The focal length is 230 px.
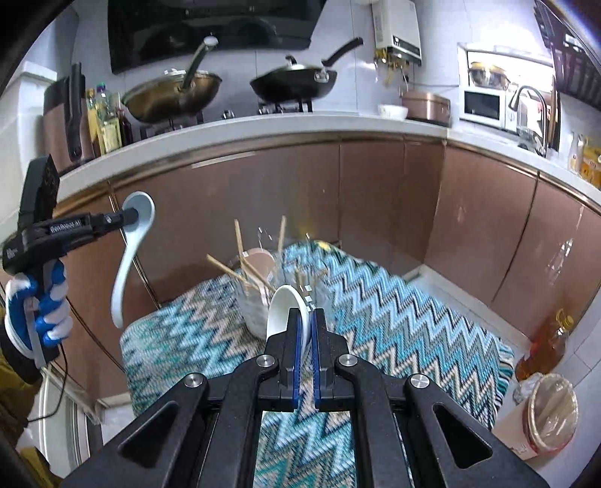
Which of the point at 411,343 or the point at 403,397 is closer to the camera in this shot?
the point at 403,397

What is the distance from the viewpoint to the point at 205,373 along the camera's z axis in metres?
0.317

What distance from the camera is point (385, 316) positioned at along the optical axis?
411 millimetres

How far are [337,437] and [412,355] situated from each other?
18.2cm

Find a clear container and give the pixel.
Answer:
(259,307)

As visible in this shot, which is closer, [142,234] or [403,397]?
[403,397]

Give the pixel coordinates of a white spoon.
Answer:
(284,311)

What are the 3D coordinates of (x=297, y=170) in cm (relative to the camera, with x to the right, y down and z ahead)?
(-1.9, -21.0, 54.4)

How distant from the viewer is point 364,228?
2.533 feet

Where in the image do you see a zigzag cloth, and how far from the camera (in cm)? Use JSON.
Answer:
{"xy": [394, 322], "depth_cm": 39.6}

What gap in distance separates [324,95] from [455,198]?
70.2 cm

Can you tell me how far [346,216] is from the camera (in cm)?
70.0

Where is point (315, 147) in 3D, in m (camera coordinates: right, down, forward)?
(0.025, -0.270, 0.535)

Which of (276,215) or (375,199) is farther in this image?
(375,199)

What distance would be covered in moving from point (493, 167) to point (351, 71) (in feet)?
3.026

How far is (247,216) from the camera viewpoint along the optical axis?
1.758ft

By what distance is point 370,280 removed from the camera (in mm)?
498

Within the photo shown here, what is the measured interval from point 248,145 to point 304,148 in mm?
139

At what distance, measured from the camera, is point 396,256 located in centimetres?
96.9

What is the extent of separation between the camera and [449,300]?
1014 millimetres
